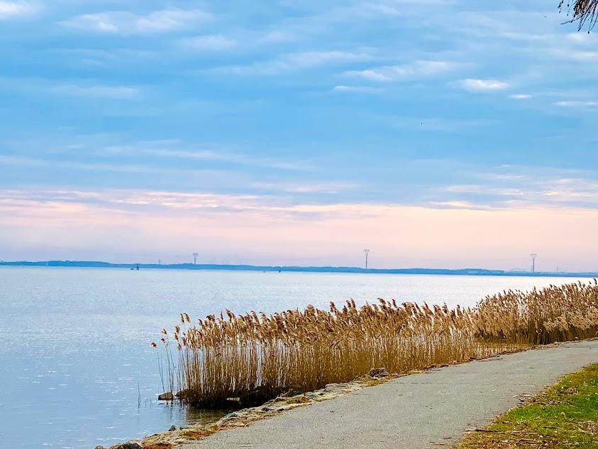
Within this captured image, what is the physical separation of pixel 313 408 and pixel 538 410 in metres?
3.28

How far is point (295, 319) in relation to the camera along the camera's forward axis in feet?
69.9

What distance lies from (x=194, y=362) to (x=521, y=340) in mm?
10097

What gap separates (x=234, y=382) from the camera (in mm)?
21585

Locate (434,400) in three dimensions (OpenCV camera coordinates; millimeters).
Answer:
(2033, 2623, 14563)

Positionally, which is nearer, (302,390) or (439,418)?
(439,418)

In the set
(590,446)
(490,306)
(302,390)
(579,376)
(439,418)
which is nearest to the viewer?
(590,446)

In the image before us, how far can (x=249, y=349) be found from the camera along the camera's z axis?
21.8 meters

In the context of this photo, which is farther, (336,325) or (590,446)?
(336,325)

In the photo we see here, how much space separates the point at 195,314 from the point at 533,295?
4704cm

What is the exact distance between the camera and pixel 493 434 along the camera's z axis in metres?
11.4

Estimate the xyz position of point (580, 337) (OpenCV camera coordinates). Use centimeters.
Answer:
(810, 324, 2757)

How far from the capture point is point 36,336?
166ft

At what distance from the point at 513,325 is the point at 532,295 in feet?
6.30

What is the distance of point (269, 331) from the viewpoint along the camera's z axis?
69.7ft

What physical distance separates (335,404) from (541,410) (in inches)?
125

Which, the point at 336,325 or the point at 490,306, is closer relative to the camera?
the point at 336,325

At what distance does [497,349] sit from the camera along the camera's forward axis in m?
25.0

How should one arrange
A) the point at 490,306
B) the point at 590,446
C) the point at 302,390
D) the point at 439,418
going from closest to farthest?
the point at 590,446
the point at 439,418
the point at 302,390
the point at 490,306

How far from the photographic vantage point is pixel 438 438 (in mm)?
11250

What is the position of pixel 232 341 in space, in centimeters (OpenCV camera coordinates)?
(-143, 255, 2168)

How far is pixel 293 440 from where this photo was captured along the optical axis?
37.5ft

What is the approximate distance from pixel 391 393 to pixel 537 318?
43.3ft
